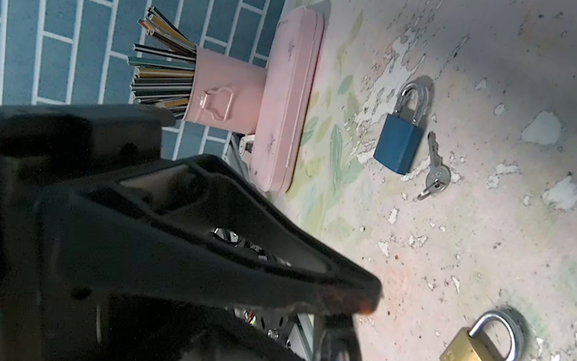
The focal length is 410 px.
Weighing pixel x=312, y=176 against pixel x=350, y=343 for camera distance, the nearer is pixel x=350, y=343.
Of pixel x=227, y=2 and pixel x=32, y=293, the one nearer the lens is pixel x=32, y=293.
Relative to the camera, pixel x=99, y=49 sits at a depth of 64 centimetres.
The distance from the camera to pixel x=46, y=23 is 61 centimetres.
Pixel x=129, y=182 has a depth from the camera of 11 centimetres.
